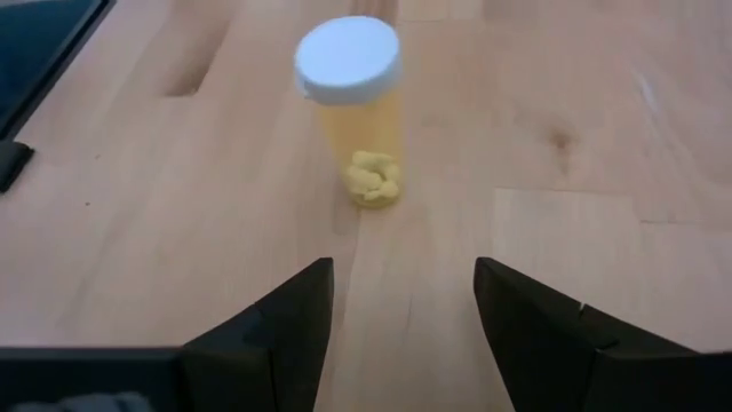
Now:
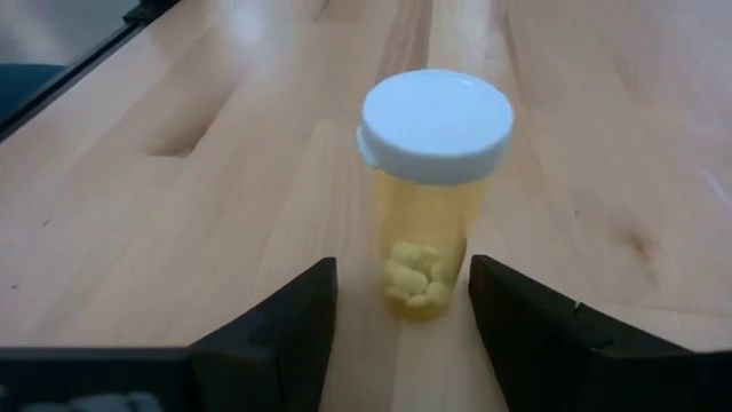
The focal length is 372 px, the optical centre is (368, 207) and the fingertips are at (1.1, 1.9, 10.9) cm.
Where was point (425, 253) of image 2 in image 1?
[380, 159]
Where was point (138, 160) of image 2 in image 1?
[156, 103]
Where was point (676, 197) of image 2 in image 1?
[604, 99]
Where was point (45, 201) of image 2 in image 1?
[93, 142]
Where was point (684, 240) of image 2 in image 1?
[600, 136]
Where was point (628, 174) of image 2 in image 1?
[566, 82]
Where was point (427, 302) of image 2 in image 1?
[381, 194]
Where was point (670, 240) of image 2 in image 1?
[590, 136]
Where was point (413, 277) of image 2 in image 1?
[370, 177]
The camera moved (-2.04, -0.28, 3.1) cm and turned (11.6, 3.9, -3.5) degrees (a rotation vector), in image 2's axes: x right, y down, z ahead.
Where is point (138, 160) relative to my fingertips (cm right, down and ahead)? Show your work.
Match in image 1: (156, 103)
Lens distortion: small
Corrected for the turn = (156, 103) rotated by (-11.6, -3.9, 3.5) degrees = (135, 165)
Shift in y = 165 - 160 = 5 px, too small to triangulate
Depth ~ 14.7 cm
Right of the camera = (x - centre x) * depth / focal length = (138 - 368) * 14.7 / 372 = -9.1 cm
Down from the camera = (y - centre y) * depth / focal length = (160 - 207) * 14.7 / 372 = -1.9 cm
From the fingertips = (right, down, depth) - fingertips = (-9.1, -1.9, 14.7) - (1.1, 1.9, 10.9) = (-10.2, -3.8, 3.8) cm
Would the fingertips close on that exact spot? no
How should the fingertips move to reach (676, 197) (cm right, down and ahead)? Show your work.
Match in image 1: (604, 99)
Lens distortion: small
Corrected for the turn = (604, 99) rotated by (-11.6, -3.9, 3.5) degrees = (567, 192)
Shift in x = 567 - 676 = -109 px
Pixels from centre = 567 - 368 = 199 px
Depth = (focal length * move right - pixels from centre * move ahead) / shift = (372 * (-2.04) - 199 * 3.1) / (-109) = (-758.88 - 616.9) / (-109) = -1375.78 / (-109) = 12.6 cm
Right of the camera ~ 10.6 cm
Down from the camera ~ -0.3 cm
From the fingertips = (right, down, depth) - fingertips = (10.6, -0.3, 12.6) - (1.1, 1.9, 10.9) = (9.5, -2.2, 1.7) cm
Would the fingertips close on that exact spot? no
